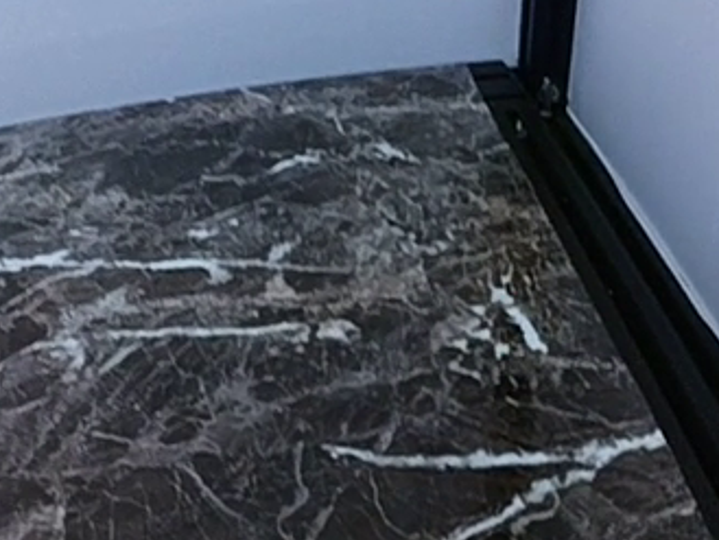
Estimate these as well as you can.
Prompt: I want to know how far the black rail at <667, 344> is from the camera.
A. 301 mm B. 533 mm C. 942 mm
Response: A

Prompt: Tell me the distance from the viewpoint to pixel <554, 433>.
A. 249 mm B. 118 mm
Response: A

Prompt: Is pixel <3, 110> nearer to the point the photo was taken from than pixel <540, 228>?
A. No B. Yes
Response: A

